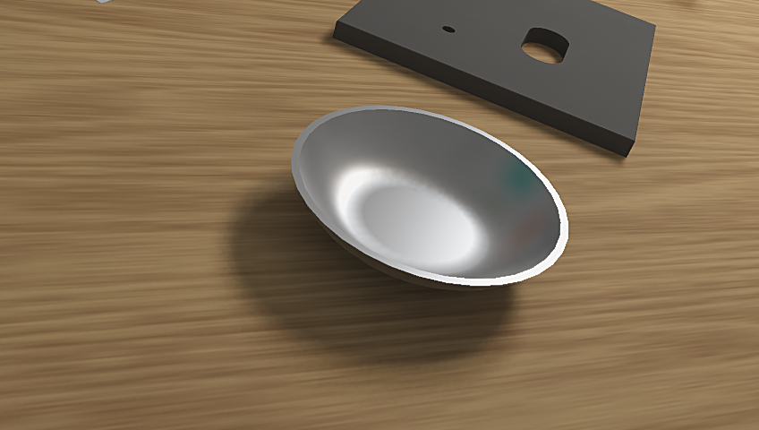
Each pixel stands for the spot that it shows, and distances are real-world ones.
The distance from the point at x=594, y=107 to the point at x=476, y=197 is 12 cm.
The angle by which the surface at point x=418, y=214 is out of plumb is 90 deg.
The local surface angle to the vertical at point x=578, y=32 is 90 deg.
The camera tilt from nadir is 54 deg.
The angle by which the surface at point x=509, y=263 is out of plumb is 52 deg.
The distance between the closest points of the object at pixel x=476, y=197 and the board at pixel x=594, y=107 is 7 cm.
